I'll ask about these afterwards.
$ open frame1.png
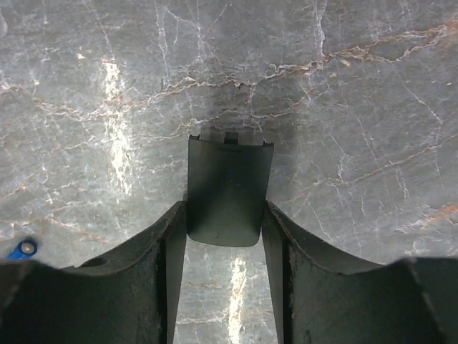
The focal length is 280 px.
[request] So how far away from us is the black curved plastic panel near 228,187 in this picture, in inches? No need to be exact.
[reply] about 5 in
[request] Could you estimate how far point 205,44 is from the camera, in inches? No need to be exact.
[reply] about 5 in
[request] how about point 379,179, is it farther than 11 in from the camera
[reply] no
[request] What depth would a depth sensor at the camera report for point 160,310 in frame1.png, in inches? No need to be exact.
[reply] about 3 in
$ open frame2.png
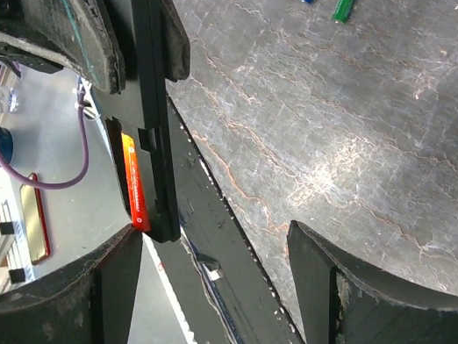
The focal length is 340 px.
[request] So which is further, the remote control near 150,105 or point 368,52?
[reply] point 368,52
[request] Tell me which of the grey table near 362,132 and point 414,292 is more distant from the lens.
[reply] the grey table near 362,132
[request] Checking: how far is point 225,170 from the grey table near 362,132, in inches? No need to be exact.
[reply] about 5 in
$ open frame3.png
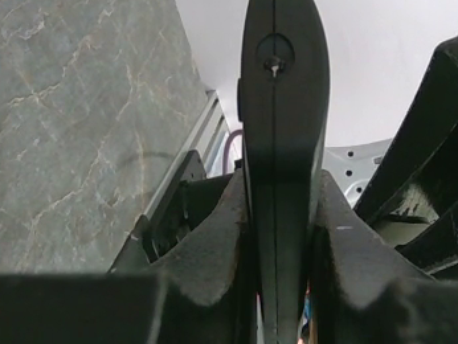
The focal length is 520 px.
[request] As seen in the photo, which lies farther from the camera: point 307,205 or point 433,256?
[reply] point 433,256
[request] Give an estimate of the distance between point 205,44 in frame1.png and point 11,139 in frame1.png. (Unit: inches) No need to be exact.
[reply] about 4 in
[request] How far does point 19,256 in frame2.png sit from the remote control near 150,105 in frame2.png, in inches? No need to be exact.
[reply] about 28 in
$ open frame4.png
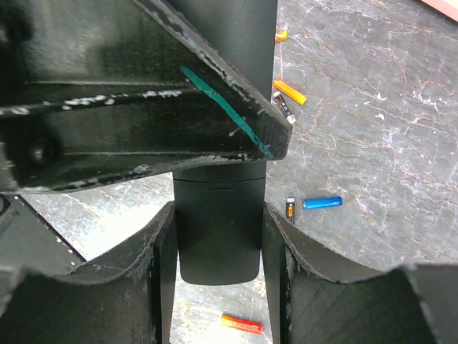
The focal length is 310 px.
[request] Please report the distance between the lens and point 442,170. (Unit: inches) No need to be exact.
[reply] about 14 in
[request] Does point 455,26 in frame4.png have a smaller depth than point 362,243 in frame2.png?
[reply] no
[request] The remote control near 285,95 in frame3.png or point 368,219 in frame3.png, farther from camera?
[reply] point 368,219 in frame3.png
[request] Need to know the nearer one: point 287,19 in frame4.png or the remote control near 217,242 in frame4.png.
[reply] the remote control near 217,242 in frame4.png
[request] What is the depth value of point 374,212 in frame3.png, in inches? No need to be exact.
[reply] about 7 in
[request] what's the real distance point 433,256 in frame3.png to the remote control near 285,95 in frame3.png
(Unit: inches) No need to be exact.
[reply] about 5 in
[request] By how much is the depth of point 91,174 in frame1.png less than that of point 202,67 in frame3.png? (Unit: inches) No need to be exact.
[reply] 26 in
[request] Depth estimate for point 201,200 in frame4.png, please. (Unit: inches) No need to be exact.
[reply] about 5 in
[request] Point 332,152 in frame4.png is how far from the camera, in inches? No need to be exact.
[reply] about 14 in
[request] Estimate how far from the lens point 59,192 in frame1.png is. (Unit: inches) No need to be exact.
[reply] about 6 in
